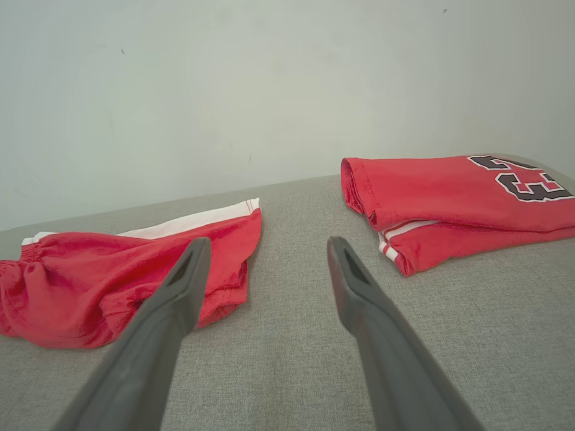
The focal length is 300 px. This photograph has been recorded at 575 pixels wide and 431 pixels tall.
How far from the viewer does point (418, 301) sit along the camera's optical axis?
227 mm

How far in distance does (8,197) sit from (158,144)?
1.341ft

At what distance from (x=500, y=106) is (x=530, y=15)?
0.472ft

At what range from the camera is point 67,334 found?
0.221 metres

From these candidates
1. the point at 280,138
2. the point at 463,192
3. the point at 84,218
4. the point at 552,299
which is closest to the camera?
the point at 552,299

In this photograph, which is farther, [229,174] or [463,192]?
[229,174]

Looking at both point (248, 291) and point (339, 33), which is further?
point (339, 33)

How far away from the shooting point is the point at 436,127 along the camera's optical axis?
0.562 meters

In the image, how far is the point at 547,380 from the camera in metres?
0.171

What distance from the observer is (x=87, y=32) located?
486 millimetres

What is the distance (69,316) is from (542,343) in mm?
343

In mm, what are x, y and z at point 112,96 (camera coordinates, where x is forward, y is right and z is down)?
(540, -330, -225)

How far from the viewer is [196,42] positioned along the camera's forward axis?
49.5 centimetres

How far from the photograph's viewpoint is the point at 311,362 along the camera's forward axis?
202 mm

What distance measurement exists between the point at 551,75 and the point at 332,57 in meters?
0.386

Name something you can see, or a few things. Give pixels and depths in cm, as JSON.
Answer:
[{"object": "jersey", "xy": [465, 198], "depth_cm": 29.0}, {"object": "shorts", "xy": [94, 281], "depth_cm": 25.0}]

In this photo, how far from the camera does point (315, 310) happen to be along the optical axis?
233mm

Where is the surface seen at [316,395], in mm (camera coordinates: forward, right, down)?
(185, 18, 113)
